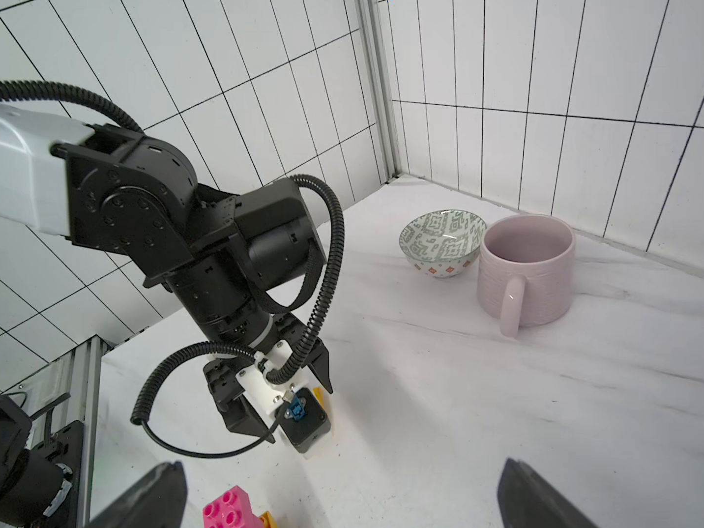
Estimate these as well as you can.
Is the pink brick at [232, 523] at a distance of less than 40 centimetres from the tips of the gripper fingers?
yes
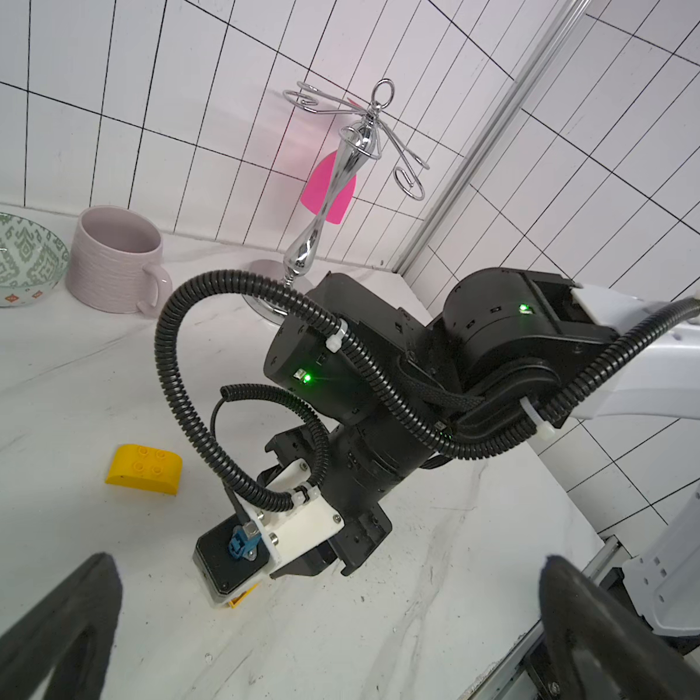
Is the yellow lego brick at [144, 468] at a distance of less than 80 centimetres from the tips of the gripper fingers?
yes
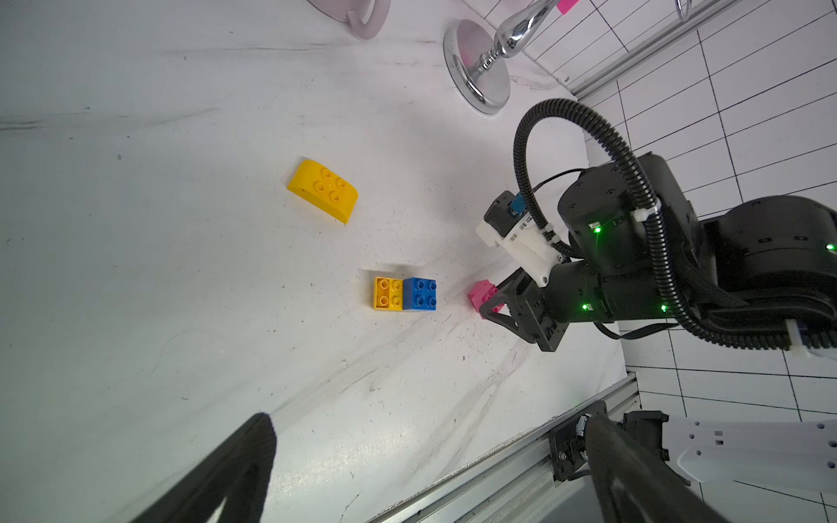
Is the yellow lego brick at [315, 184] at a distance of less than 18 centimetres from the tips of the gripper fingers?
no
